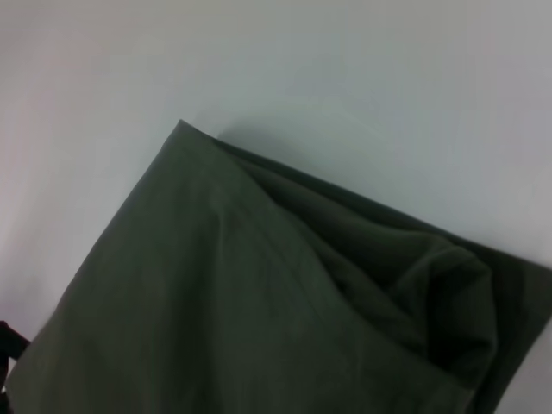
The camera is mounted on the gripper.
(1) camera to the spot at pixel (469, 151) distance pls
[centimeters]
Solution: Approximately 26.6 cm
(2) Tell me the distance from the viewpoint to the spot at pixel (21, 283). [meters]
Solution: Approximately 0.438 m
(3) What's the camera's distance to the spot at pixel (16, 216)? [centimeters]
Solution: Approximately 47.9 cm
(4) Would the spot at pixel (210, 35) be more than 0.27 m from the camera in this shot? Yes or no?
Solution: Yes
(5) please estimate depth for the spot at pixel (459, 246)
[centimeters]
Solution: Approximately 25.0 cm
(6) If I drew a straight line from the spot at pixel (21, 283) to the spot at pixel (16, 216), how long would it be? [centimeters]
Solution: Approximately 7.2 cm
